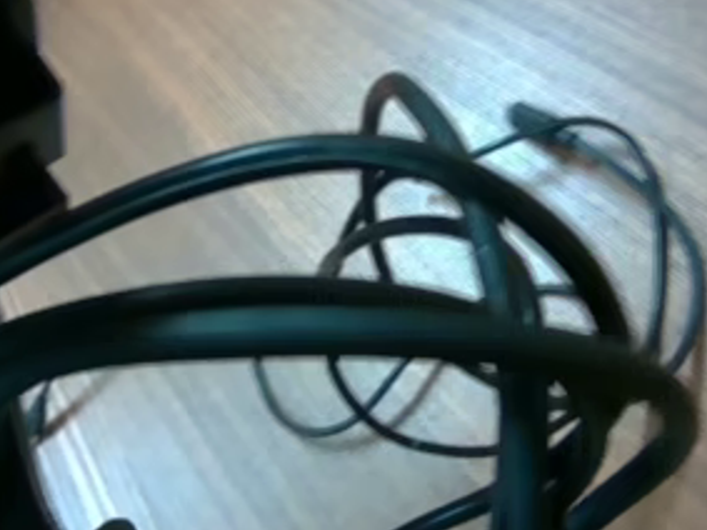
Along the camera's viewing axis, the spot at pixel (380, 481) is 31.0 cm out.
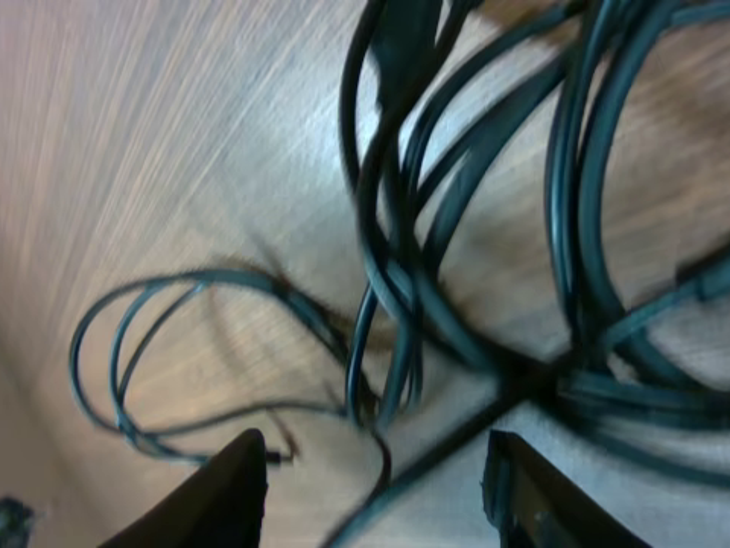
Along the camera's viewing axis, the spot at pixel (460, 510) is 19.0 cm out.
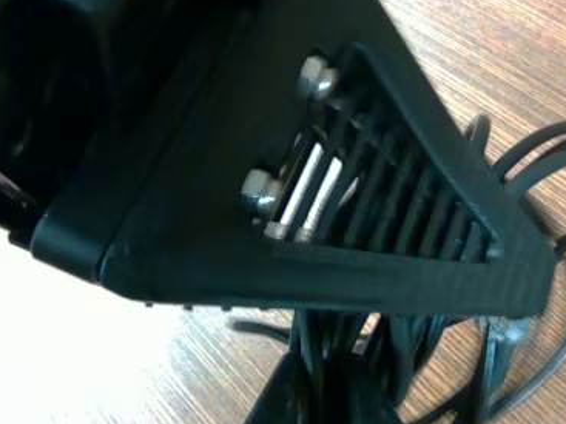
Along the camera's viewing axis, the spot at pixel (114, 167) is 6.7 cm out.
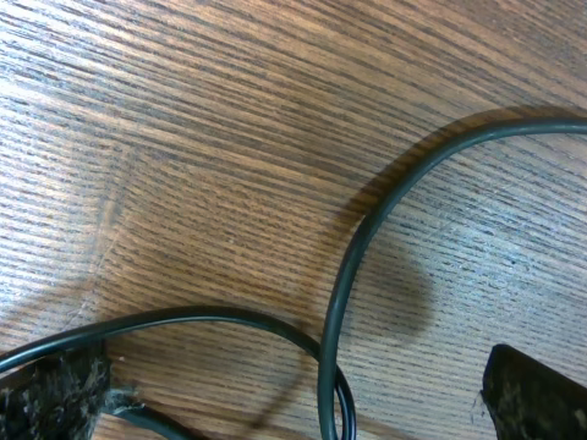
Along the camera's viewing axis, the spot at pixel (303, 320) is 10.3 cm out.
